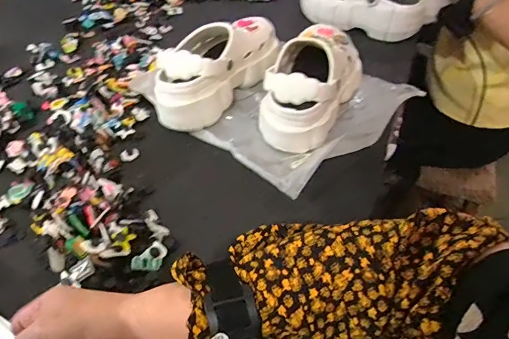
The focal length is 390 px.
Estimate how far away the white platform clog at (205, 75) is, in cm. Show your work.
Edge pixels: (154, 107), (275, 31)
Real span ≈ 22.3 cm
Span in pixels = √((275 - 154)² + (107 - 31)²) = 143 px
Depth = focal length × real span / span in pixels = 390 × 22.3 / 143 = 60.8 cm
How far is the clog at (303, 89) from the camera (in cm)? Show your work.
Edge pixels: (344, 31), (271, 146)
Real span ≈ 20.2 cm
Span in pixels = √((344 - 271)² + (146 - 31)²) = 136 px
Depth = focal length × real span / span in pixels = 390 × 20.2 / 136 = 57.9 cm
